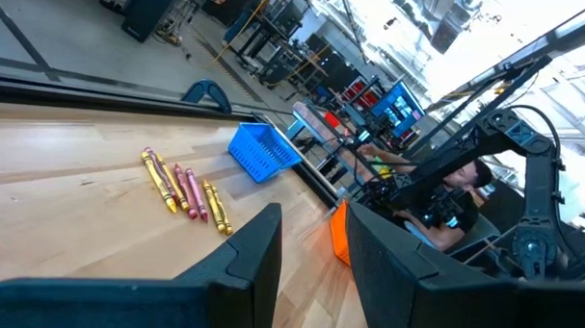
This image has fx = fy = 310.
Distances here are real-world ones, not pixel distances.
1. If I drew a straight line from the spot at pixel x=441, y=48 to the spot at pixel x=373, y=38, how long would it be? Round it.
I get 87 cm.
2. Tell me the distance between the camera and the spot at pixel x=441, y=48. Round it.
389 cm.
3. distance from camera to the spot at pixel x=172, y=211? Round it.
35 cm, roughly.
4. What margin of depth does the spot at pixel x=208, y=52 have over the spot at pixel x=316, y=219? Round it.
It's 409 cm deeper.
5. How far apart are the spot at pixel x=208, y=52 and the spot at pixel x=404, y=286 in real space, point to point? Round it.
My estimate is 516 cm.
